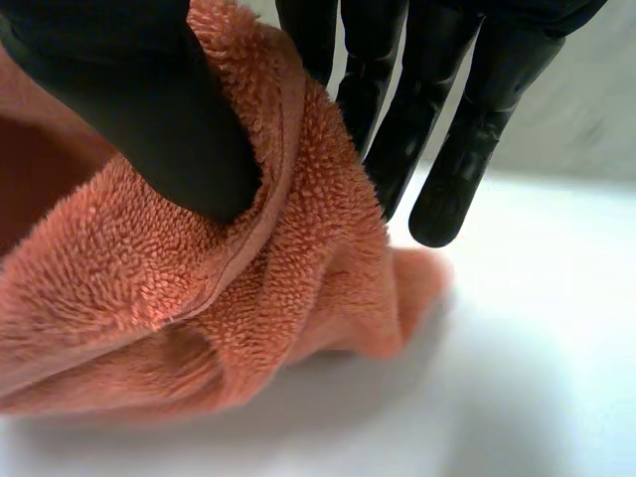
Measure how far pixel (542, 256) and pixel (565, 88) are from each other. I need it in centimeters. 27.7
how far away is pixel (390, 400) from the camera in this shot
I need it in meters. 0.227
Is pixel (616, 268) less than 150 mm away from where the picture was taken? No
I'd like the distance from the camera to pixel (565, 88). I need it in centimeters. 51.8
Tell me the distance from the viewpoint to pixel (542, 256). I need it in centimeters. 38.7
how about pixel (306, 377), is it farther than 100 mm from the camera Yes
